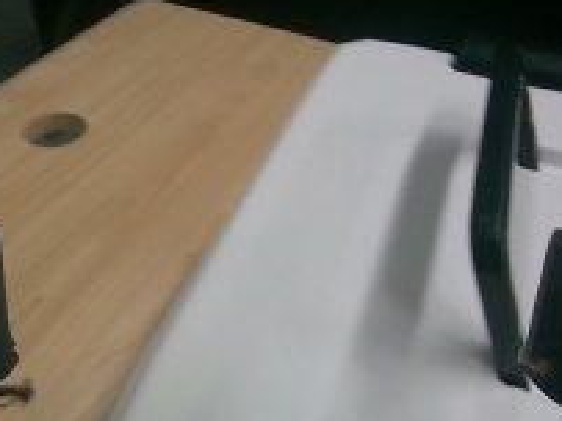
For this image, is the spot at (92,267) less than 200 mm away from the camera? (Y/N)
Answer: N.
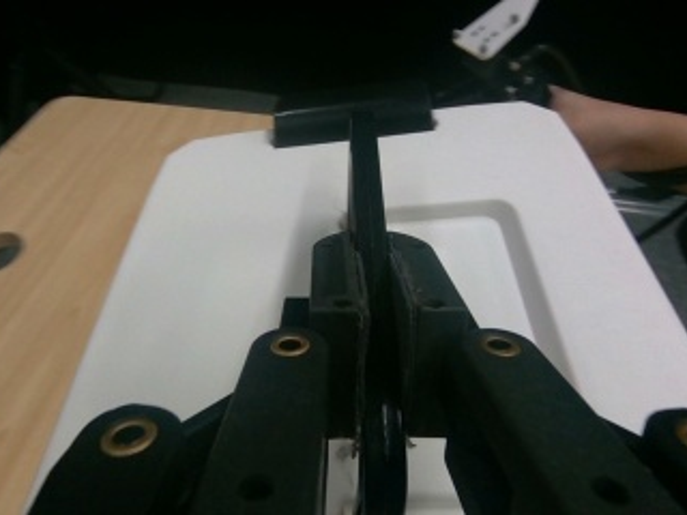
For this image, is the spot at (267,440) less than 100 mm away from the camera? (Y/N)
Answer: Y.
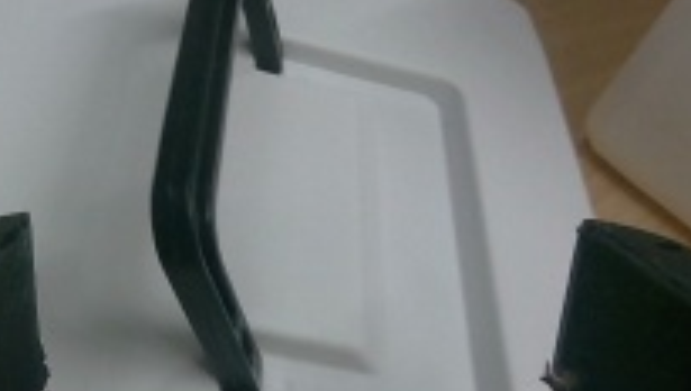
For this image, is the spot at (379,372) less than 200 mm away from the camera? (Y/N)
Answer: Y.
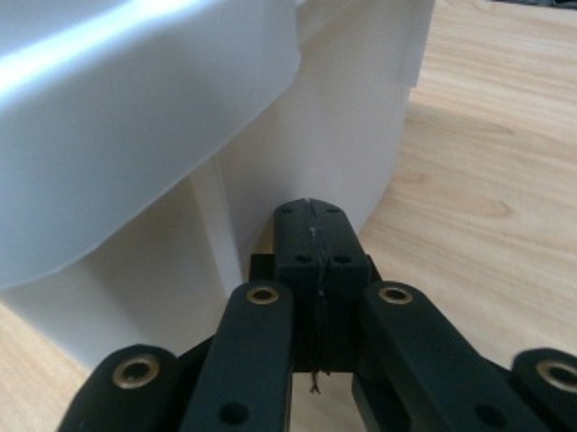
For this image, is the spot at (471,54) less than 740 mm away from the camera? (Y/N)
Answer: Y.
